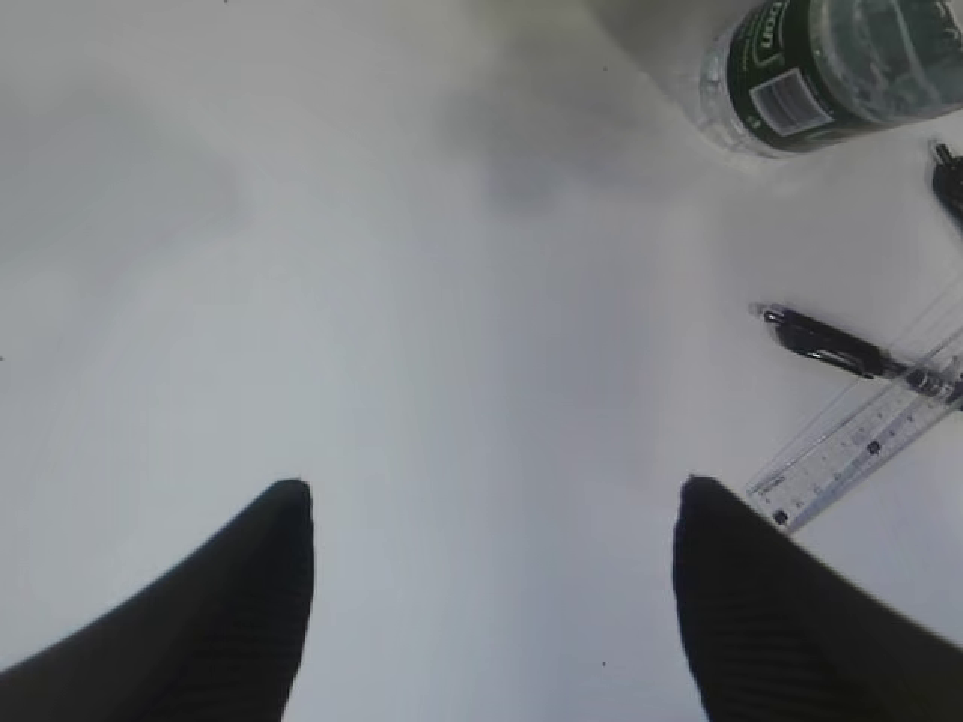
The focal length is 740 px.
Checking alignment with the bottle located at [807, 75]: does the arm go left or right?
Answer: Right
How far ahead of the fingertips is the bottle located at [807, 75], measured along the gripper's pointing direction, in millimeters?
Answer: 150 mm
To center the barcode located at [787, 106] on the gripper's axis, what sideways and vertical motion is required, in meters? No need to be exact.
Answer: Right: 0.10 m, then up: 0.05 m
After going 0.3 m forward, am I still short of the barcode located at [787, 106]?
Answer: No
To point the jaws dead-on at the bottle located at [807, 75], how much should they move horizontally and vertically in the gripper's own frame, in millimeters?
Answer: Right: 100 mm, then up: 65 mm
